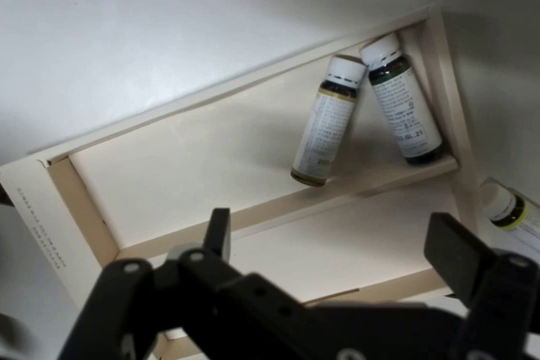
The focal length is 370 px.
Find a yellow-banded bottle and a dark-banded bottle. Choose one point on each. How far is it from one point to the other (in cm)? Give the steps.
Yellow-banded bottle: at (324, 130), depth ≈ 22.2 cm
Dark-banded bottle: at (407, 110), depth ≈ 21.2 cm
Gap in the image plane ≈ 4.7 cm
Depth gap = 22.2 - 21.2 = 1.0 cm
Total distance = √(gap in the image plane² + depth gap²) = √(4.7² + 1.0²) = 4.8 cm
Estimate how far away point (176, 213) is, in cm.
26.7
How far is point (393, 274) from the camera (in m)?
0.269
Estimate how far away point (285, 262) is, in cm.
27.1
